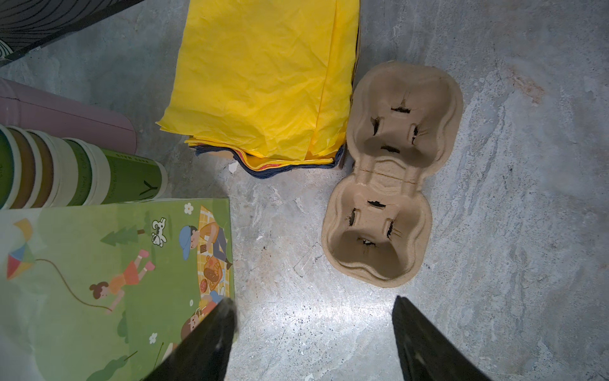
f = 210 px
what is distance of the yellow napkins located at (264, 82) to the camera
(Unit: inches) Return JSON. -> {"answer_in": 11.3}
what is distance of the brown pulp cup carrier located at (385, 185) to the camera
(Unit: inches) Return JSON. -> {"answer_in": 8.7}
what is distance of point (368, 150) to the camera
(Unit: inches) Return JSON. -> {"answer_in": 9.5}
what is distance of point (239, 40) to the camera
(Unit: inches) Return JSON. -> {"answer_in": 11.5}
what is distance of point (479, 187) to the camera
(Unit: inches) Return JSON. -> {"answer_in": 10.7}
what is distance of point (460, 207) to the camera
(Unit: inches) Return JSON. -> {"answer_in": 10.9}
